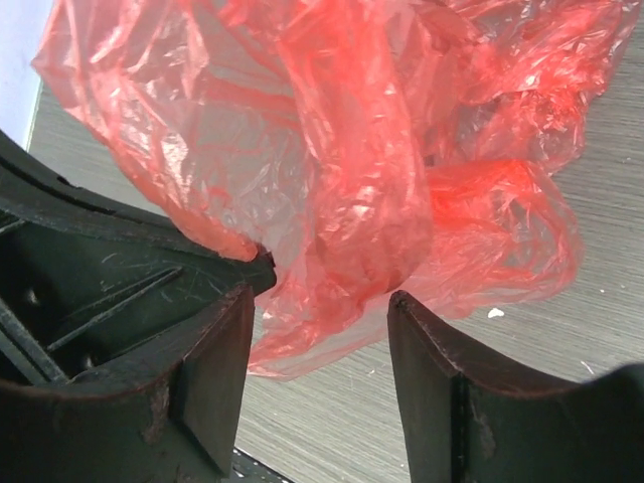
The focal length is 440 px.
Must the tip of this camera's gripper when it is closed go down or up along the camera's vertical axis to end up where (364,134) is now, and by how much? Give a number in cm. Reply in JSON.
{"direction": "up", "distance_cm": 5.3}

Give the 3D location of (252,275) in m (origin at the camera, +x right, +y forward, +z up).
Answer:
(-0.027, 0.166, -0.013)

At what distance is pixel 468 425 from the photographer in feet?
0.221

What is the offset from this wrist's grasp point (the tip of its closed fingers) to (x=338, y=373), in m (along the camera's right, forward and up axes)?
(0.015, 0.206, -0.089)

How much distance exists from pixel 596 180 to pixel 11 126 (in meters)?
0.682

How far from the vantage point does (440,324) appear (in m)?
0.109

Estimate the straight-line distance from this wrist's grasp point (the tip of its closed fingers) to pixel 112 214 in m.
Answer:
0.079

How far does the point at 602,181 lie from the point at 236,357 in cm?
27.1

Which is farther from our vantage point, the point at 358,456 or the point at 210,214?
the point at 358,456

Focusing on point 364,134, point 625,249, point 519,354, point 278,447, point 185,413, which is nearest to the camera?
point 185,413

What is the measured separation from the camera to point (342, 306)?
149 mm

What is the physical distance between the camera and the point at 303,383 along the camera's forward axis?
0.369 m

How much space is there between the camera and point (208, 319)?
11.3cm

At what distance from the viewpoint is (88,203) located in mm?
152

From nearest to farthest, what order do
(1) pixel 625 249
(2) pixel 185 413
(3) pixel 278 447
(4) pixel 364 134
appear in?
1. (2) pixel 185 413
2. (4) pixel 364 134
3. (1) pixel 625 249
4. (3) pixel 278 447

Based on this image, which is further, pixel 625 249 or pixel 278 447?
pixel 278 447

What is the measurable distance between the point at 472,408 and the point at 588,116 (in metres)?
0.292

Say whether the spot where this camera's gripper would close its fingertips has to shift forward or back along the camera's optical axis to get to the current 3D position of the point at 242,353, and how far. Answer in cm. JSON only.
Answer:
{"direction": "back", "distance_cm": 1.8}

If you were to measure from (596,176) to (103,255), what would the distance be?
29.3 centimetres

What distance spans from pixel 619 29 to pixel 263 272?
0.901 ft

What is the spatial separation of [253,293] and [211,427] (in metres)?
0.073

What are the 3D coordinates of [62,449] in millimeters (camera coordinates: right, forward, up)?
(-29, 49, -23)

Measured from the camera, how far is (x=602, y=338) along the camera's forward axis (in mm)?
277

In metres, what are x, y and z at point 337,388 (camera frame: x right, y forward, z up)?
(0.013, 0.355, -0.121)

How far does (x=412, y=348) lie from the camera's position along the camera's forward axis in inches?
4.25

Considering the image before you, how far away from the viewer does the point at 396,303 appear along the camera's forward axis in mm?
131

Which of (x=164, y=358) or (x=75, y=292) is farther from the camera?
(x=75, y=292)
